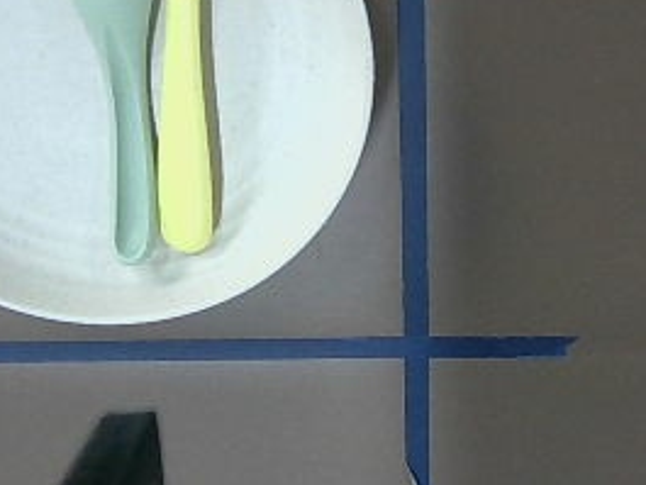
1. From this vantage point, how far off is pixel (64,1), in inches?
Pixel (64,1) lies at roughly 16 in from the camera.
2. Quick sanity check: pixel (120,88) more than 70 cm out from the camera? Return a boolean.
false
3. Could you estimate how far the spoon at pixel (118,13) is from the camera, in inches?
The depth of the spoon at pixel (118,13) is 15 in.
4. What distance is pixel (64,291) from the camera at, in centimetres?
From the lens, pixel (64,291) is about 44 cm away.
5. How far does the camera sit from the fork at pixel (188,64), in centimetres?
The camera sees the fork at pixel (188,64) at a depth of 40 cm.
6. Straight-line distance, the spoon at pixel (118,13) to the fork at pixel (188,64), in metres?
Going straight from the spoon at pixel (118,13) to the fork at pixel (188,64) covers 0.03 m.
